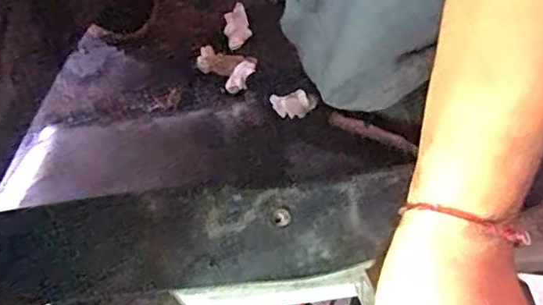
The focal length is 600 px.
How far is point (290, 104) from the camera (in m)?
0.522
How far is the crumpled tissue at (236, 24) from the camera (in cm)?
64.6
